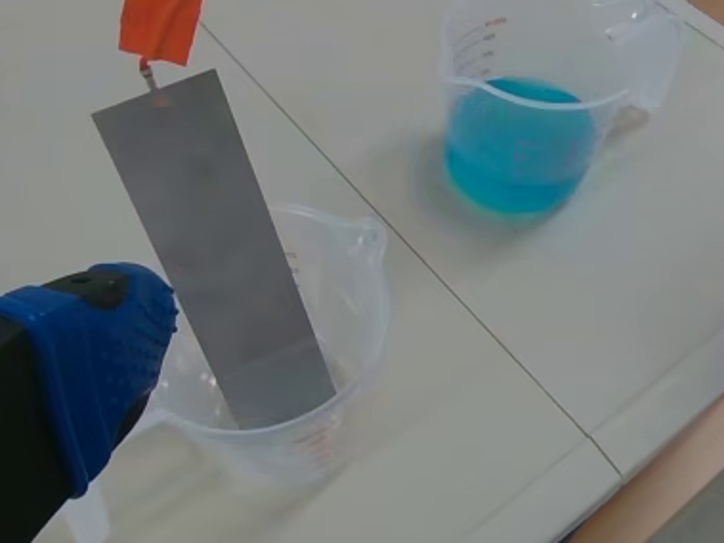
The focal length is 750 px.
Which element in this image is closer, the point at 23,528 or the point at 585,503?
the point at 23,528

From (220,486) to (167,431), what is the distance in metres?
0.035

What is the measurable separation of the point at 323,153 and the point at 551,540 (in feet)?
0.751

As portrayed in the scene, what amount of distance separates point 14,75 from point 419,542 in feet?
1.149

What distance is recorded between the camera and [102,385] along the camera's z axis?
99mm

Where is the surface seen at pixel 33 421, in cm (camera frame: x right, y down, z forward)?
(-3.7, 1.7, 8.7)

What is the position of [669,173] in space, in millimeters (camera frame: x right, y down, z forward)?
(169, -54, 405)

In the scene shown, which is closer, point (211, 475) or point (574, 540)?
point (211, 475)

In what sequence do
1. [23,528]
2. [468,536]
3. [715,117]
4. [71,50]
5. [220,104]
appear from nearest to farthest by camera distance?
1. [23,528]
2. [220,104]
3. [468,536]
4. [715,117]
5. [71,50]

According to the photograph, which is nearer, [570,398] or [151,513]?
[151,513]

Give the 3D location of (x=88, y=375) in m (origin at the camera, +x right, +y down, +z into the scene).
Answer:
(-0.034, 0.013, 0.096)

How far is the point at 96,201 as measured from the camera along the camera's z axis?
15.63 inches

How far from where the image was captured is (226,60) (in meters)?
0.455

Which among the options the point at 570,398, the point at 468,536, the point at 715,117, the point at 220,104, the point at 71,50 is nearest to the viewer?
the point at 220,104

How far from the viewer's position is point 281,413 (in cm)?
32.6

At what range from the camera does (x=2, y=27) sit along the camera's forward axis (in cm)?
47.0

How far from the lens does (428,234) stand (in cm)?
38.3

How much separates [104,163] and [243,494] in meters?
0.201

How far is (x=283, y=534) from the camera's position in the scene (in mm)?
302

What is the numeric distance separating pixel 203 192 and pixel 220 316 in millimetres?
52

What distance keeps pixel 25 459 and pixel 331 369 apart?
0.251 meters

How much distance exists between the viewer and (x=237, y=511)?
308 mm

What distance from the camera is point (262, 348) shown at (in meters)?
0.310
